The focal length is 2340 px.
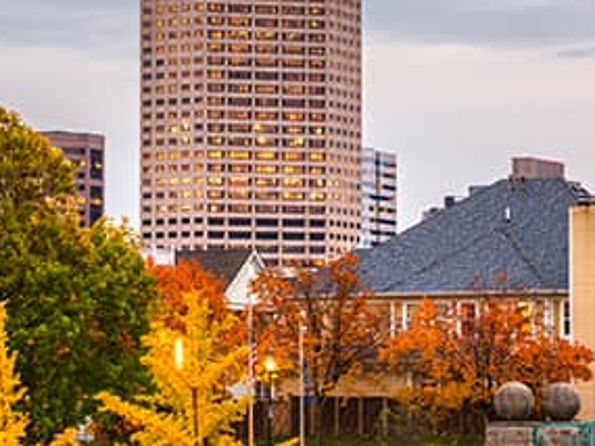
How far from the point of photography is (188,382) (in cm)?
5988

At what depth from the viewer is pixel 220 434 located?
6387 centimetres

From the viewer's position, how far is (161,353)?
62009mm

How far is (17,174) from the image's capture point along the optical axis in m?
78.0

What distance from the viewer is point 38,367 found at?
252ft

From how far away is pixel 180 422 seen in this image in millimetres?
60690

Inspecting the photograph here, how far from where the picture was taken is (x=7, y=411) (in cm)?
5855

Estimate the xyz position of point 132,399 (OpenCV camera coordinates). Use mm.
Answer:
(-5578, 5980, 79064)

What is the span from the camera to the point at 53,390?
77.0 m

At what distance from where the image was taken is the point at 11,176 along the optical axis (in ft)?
256

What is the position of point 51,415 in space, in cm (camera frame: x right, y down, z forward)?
(-809, 635, 7653)
